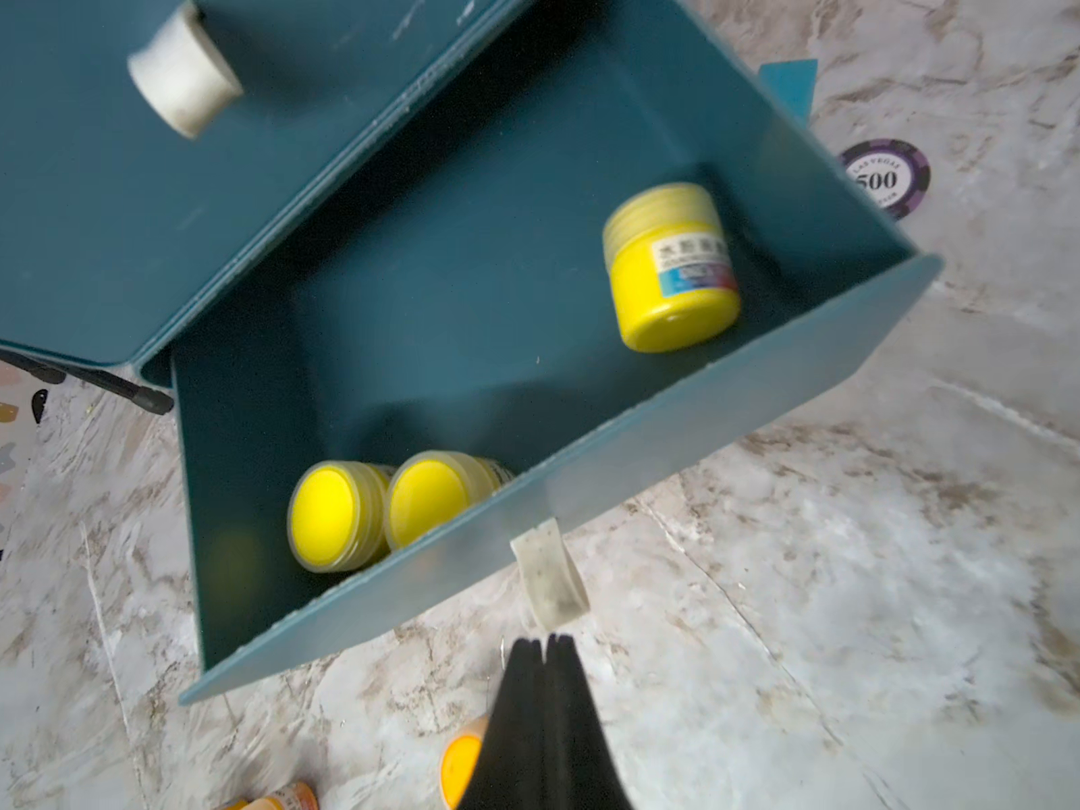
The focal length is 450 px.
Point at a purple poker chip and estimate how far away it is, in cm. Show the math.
Pixel: (883, 179)
Opposite edges: (863, 141), (921, 200)
Size in pixels = sqrt((921 - 863)^2 + (200 - 141)^2) = 83 px
Physical size: about 3.6 cm
Distance = focal length * physical size / size in pixels = 450 * 3.6 / 83 = 19.5 cm
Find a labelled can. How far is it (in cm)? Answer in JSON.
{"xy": [675, 269], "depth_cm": 12.7}
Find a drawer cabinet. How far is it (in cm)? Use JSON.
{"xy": [46, 210], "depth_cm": 10.2}
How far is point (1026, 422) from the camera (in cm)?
16.5
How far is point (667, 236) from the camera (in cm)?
13.0
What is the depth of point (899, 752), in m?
0.16
